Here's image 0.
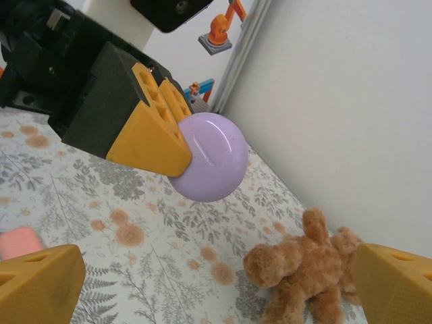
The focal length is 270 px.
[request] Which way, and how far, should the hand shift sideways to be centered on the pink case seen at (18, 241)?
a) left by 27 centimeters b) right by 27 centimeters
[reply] a
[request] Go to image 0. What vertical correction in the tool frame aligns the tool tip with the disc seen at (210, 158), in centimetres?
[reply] up by 1 centimeter
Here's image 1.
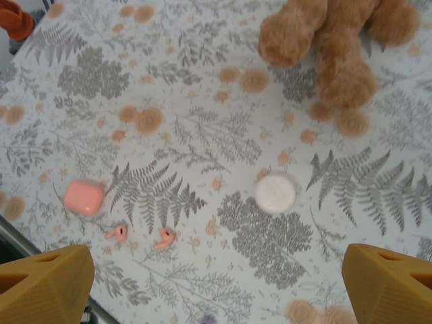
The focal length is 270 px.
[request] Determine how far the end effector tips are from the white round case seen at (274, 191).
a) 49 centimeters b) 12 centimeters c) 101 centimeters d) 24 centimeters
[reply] d
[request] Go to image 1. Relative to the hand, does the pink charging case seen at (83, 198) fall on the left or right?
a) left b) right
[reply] a
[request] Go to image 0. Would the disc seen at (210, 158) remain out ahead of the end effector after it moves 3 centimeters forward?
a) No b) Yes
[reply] b
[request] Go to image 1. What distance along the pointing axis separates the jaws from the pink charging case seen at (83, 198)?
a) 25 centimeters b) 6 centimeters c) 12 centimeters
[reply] a
